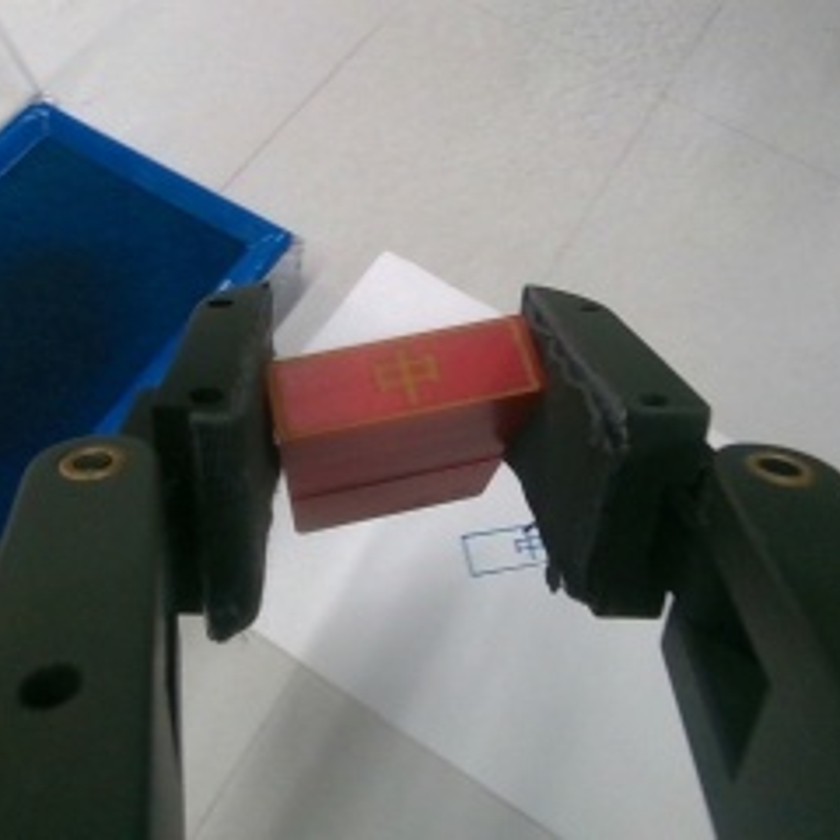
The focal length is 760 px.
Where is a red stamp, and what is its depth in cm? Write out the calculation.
Pixel: (397, 418)
Opposite edges: (276, 449), (537, 397)
Span in pixels = √((537 - 276)² + (449 - 397)²) = 266 px
True span ≈ 3.5 cm
Depth = focal length · true span / span in pixels = 760 · 3.5 / 266 = 10.0 cm
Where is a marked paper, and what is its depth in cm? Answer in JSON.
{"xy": [442, 614], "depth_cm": 16.9}
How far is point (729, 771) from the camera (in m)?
0.070
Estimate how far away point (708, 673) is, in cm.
7.6
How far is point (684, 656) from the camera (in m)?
0.080
